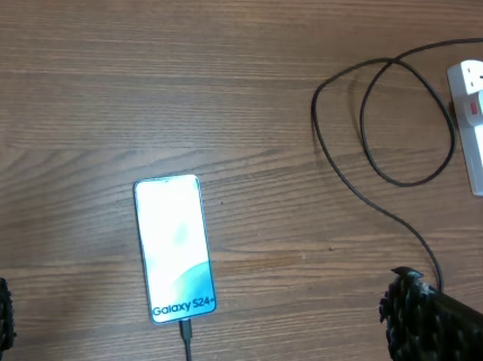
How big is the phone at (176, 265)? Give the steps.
Actual size: about 15.6 cm
Opposite edges: (165, 178), (184, 318)
Size in pixels = sqrt((184 - 165)^2 + (318 - 178)^2) = 141 px
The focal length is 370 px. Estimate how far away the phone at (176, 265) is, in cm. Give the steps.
Distance = focal length * actual size / size in pixels = 370 * 15.6 / 141 = 40.9 cm
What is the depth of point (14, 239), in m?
0.378
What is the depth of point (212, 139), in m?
0.452
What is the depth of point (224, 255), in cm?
43.2
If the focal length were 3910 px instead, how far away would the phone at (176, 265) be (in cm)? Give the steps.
Distance = focal length * actual size / size in pixels = 3910 * 15.6 / 141 = 432.6 cm
